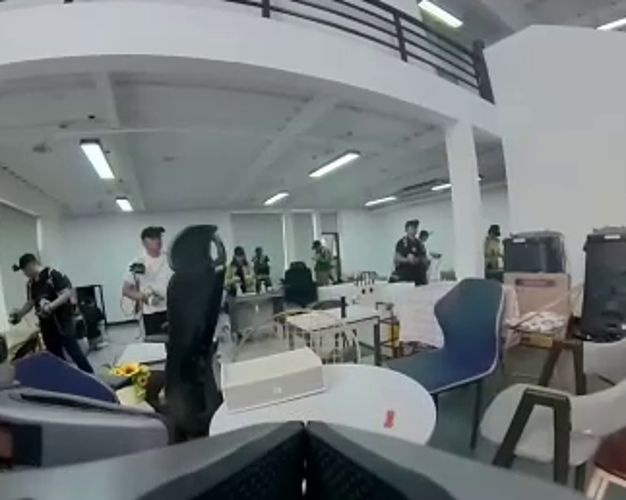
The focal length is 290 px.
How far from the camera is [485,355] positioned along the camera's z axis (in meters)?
1.169

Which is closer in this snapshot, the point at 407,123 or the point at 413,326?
the point at 413,326

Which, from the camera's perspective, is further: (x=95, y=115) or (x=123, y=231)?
(x=123, y=231)

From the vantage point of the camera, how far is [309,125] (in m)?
3.175

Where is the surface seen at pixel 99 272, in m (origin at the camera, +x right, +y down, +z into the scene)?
(-4.160, 0.355, 4.984)

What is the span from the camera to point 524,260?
2.590 metres

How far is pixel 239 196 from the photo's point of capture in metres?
5.263

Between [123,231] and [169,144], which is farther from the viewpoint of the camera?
[123,231]

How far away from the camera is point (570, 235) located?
8.494ft

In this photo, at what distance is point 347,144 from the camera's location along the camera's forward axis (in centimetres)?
404.5

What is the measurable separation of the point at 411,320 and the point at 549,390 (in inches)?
49.38

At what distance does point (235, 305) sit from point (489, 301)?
3.727m

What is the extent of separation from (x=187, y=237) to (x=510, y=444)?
3.898 ft

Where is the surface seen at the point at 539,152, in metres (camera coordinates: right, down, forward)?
(2.648, -1.210, 2.907)

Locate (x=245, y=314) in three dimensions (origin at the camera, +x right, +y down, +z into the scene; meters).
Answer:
(-1.055, 0.997, 4.390)

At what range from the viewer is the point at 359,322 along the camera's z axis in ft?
7.366

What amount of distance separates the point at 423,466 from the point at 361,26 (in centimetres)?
349.0

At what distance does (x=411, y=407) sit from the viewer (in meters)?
0.551

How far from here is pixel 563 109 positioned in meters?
2.580

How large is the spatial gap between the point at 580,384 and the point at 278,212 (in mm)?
5308

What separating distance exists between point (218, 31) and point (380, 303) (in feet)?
9.670

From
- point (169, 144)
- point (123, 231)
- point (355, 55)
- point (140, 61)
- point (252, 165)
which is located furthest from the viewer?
point (123, 231)

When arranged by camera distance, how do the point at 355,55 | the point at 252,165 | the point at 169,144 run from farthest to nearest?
the point at 252,165
the point at 169,144
the point at 355,55
